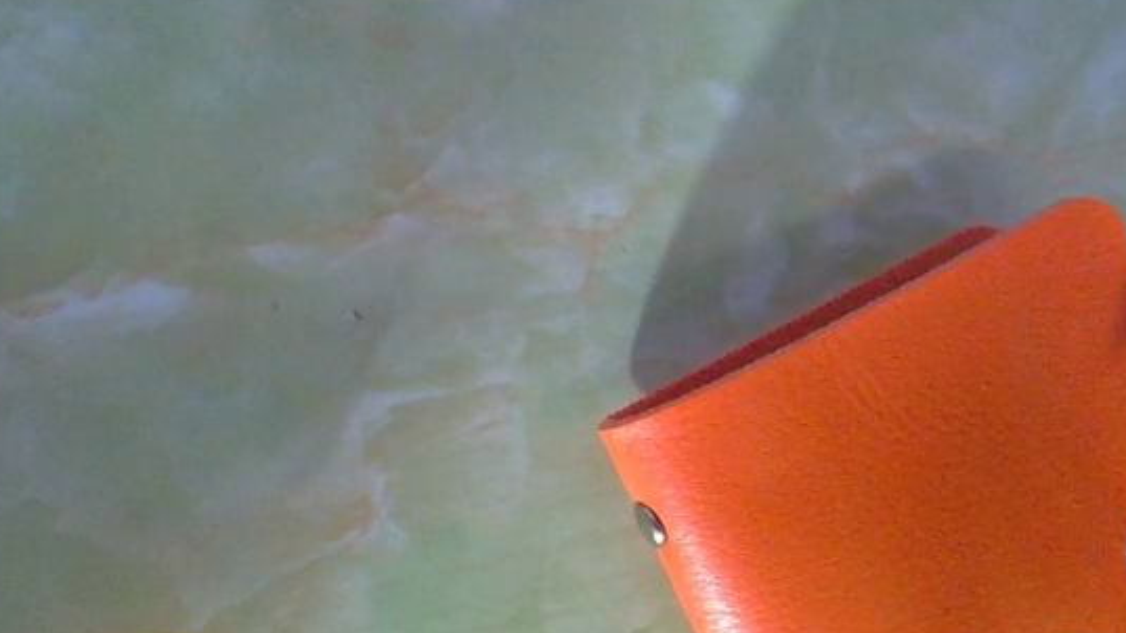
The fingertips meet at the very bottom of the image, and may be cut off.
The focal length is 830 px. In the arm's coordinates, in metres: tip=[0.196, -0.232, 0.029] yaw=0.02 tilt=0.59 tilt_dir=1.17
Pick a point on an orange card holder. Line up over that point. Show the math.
Orange card holder: at (896, 493)
Where the gripper would land: (582, 593)
Gap right in the image ≈ 0.036 m
Gap up in the image ≈ 0.015 m
Image right, in the arm's axes = (cos(yaw), sin(yaw)) = (cos(0.02), sin(0.02)) = (1.000, 0.020)
Image up, in the arm's axes = (-sin(yaw), cos(yaw)) = (-0.020, 1.000)
Move = gap right × image right + gap up × image up = 0.036 × (1.000, 0.020) + 0.015 × (-0.020, 1.000) = (0.036, 0.016) m
New position = tip + move = (0.196, -0.232) + (0.036, 0.016) = (0.232, -0.216) m
Length of the move = √(0.036² + 0.016²) = 0.039 m
Lined up before the move (within 0.02 m)? 0.039 ≥ 0.02, so no
